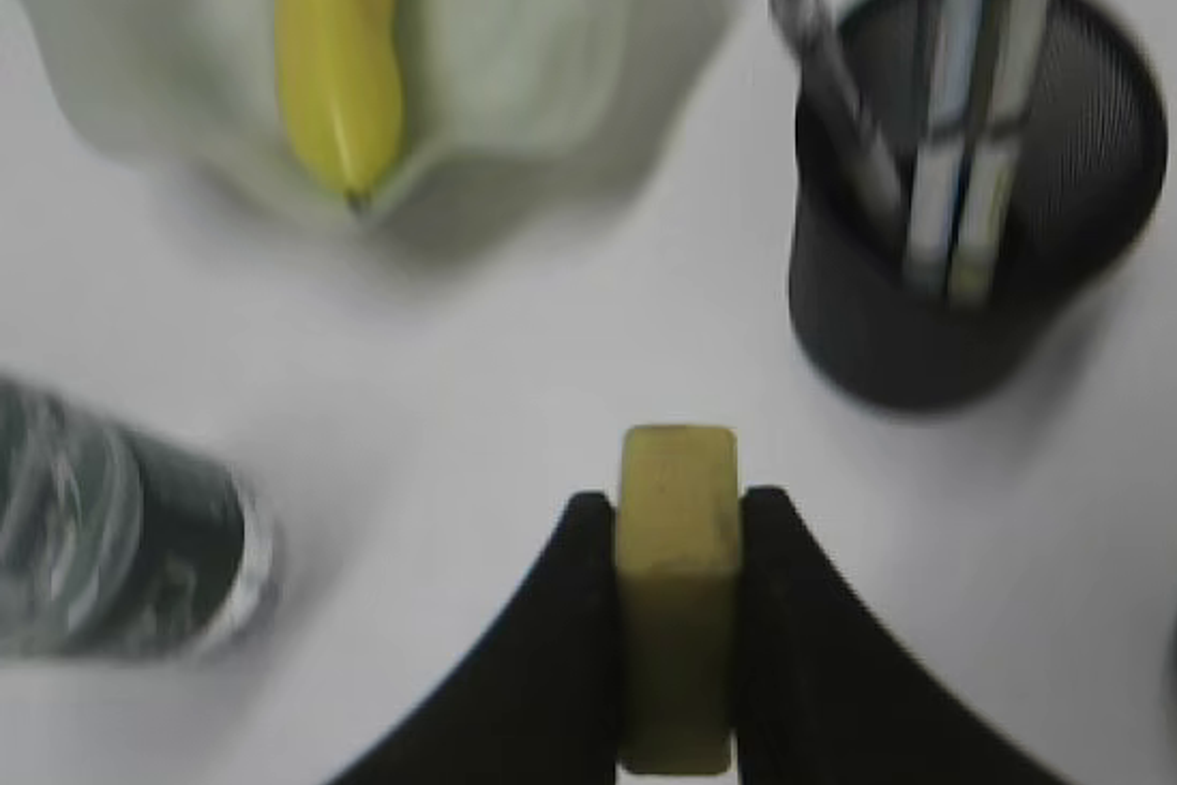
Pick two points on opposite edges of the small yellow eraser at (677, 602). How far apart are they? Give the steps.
Real size ≈ 3.8 cm
Endpoints: (677, 425), (677, 775)
Size in pixels = 775 − 425 = 350 px
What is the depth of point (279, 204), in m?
0.308
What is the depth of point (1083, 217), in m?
0.265
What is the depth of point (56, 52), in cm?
31.5
